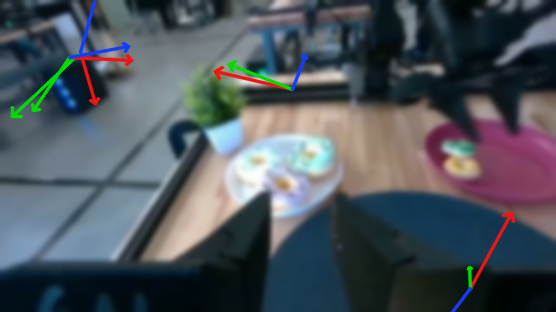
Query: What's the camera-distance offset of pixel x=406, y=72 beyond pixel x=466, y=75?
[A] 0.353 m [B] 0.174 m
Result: [A] 0.353 m
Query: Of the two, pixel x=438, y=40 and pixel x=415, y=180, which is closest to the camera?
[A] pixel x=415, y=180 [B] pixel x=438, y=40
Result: [B] pixel x=438, y=40
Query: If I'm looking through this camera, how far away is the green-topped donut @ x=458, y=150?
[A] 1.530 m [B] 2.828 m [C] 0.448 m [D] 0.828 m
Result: [C] 0.448 m
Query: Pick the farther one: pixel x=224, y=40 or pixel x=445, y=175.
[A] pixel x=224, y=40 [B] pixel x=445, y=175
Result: [A] pixel x=224, y=40
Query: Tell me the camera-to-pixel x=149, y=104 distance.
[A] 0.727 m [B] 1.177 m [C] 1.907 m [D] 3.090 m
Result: [D] 3.090 m
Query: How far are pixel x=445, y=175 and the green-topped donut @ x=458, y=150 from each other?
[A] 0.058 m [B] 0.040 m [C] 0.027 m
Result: [A] 0.058 m
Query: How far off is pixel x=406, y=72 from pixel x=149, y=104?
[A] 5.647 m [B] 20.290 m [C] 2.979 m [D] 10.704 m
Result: [C] 2.979 m
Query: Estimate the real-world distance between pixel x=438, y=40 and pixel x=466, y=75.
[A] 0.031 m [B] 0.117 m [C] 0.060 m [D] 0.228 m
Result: [C] 0.060 m
